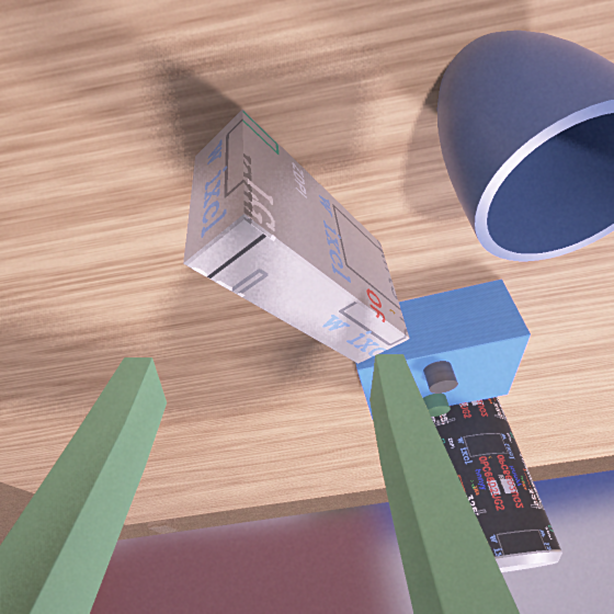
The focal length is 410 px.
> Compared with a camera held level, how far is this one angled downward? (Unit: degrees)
37°
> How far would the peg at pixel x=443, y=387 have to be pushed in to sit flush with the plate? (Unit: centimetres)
1 centimeter
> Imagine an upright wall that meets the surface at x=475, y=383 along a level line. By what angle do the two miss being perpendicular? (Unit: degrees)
0°
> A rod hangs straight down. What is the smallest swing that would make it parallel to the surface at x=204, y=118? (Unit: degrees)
90°
